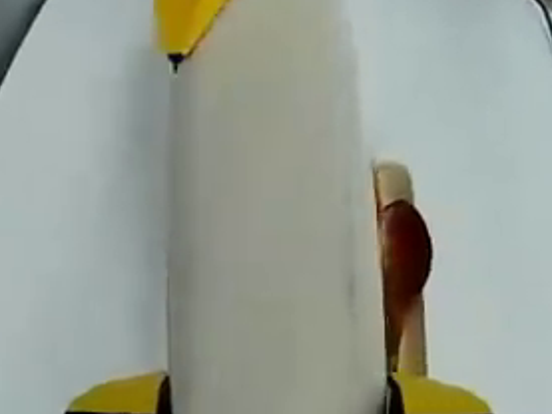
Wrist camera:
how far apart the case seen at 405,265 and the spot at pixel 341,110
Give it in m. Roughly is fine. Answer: 0.15 m
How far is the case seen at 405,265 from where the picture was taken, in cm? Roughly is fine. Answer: 23 cm
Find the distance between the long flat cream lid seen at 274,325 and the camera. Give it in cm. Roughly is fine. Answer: 9 cm
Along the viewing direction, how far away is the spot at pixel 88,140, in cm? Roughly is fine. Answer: 24 cm
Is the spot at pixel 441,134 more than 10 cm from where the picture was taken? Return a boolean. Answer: true
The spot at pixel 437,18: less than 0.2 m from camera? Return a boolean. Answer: false
